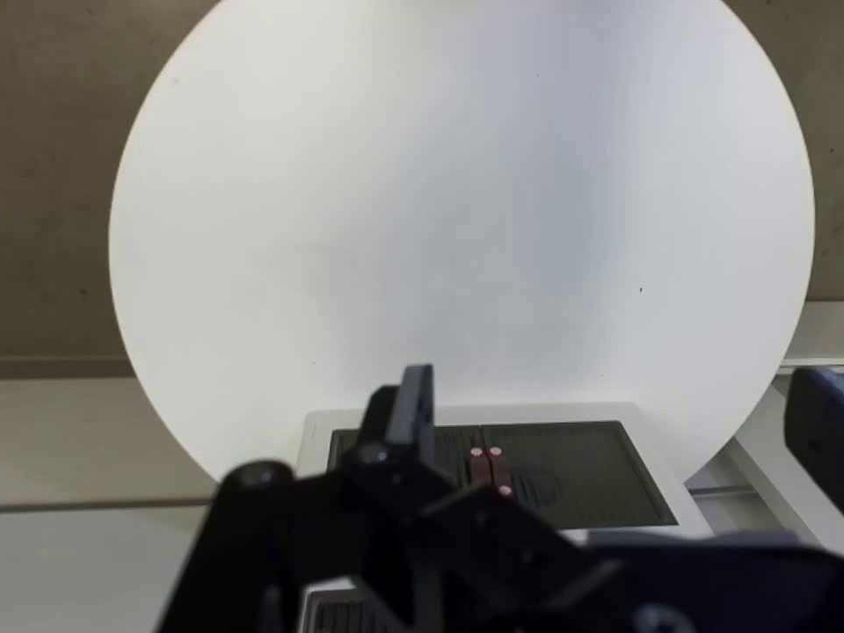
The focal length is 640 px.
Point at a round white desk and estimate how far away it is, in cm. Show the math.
Location: (468, 202)
Endpoints: (111, 202), (809, 275)
Apparent span = sqrt((809 - 111)^2 + (275 - 202)^2) = 702 px
True span ≈ 91.1 cm
Depth = focal length * true span / apparent span = 640 * 91.1 / 702 = 83.1 cm
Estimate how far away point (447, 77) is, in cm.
74.3
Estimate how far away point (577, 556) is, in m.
0.09
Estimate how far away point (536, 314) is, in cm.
87.3
